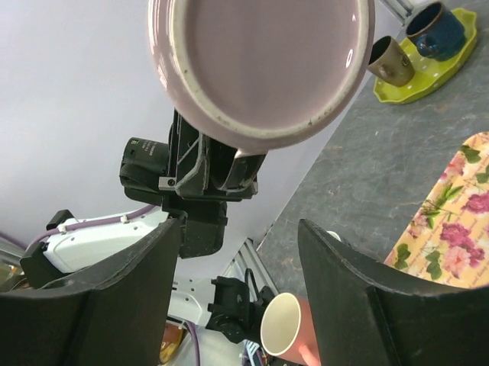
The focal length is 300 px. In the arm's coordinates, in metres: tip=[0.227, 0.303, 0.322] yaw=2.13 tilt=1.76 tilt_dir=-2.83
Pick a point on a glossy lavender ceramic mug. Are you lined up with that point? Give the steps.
Glossy lavender ceramic mug: at (258, 74)
Where the gripper would land, going straight down: right of the picture
Offset right in the picture ≈ 0.064 m, ignoring height (the point only appears left of the landing spot because of the viewpoint)
Offset up in the picture ≈ -0.006 m
Picture right, in the arm's axes = (cos(yaw), sin(yaw)) = (cos(2.13), sin(2.13)) = (-0.531, 0.848)
Picture up, in the arm's axes = (-sin(yaw), cos(yaw)) = (-0.848, -0.531)
Move = offset right × picture right + offset up × picture up = 0.064 × (-0.531, 0.848) + (-0.006) × (-0.848, -0.531) = (-0.029, 0.057) m
Goal = tip + move = (0.227, 0.303) + (-0.029, 0.057) = (0.198, 0.360) m
Length of the move = √((-0.029)² + 0.057²) = 0.064 m
Lined up (within 0.02 m)? 0.064 ≥ 0.02, so no
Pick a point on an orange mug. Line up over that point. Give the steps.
Orange mug: at (287, 327)
Where the gripper would land, going straight down: right of the picture
Offset right in the picture ≈ -0.209 m
Offset up in the picture ≈ 0.143 m
Picture right, in the arm's axes = (cos(yaw), sin(yaw)) = (cos(2.13), sin(2.13)) = (-0.531, 0.848)
Picture up, in the arm's axes = (-sin(yaw), cos(yaw)) = (-0.848, -0.531)
Move = offset right × picture right + offset up × picture up = -0.209 × (-0.531, 0.848) + 0.143 × (-0.848, -0.531) = (-0.010, -0.253) m
Goal = tip + move = (0.227, 0.303) + (-0.010, -0.253) = (0.217, 0.050) m
Length of the move = √((-0.010)² + (-0.253)²) = 0.253 m
Lined up before moving (within 0.02 m)? 0.253 ≥ 0.02, so no
